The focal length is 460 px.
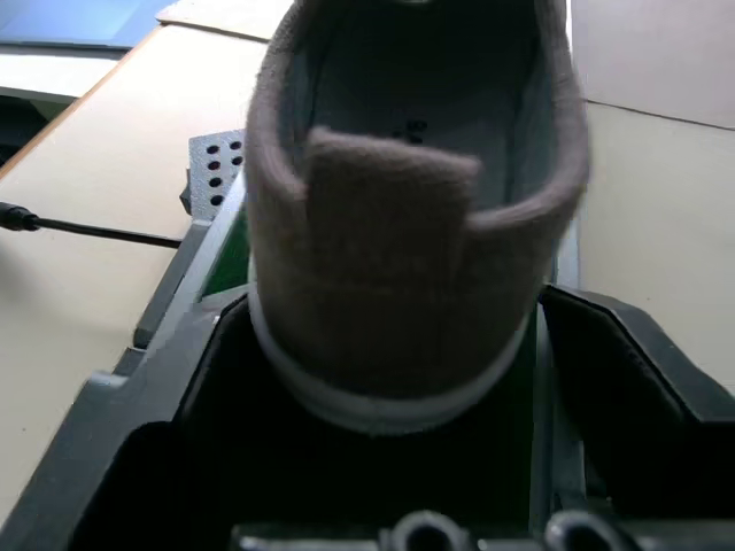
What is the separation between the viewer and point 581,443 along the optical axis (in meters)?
0.080

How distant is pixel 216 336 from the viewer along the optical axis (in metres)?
0.071

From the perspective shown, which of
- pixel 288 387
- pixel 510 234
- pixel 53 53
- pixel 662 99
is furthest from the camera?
pixel 53 53

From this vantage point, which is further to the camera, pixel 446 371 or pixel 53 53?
pixel 53 53

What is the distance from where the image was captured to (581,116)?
0.233 feet

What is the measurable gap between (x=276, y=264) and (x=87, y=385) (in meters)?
0.034

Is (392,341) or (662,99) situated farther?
(662,99)

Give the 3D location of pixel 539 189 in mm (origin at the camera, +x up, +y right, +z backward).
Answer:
(13, 25, -66)

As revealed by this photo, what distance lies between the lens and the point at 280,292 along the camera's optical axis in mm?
64

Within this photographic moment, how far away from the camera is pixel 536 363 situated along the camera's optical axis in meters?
0.088

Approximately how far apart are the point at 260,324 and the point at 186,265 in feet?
0.176

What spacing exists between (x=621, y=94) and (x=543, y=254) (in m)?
0.246

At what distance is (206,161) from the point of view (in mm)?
184

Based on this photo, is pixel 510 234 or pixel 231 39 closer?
pixel 510 234

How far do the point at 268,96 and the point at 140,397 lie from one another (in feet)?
0.154

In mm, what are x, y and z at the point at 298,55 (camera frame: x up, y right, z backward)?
(39, -12, -78)

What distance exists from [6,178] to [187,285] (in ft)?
0.591

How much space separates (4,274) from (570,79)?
221 mm

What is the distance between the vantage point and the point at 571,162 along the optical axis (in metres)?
0.064

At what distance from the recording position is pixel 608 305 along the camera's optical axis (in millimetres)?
78

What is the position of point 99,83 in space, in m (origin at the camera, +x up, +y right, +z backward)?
(0.116, -0.160, -0.266)

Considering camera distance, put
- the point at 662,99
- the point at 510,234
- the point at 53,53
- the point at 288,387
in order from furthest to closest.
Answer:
the point at 53,53 → the point at 662,99 → the point at 288,387 → the point at 510,234

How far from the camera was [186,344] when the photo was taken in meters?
0.069
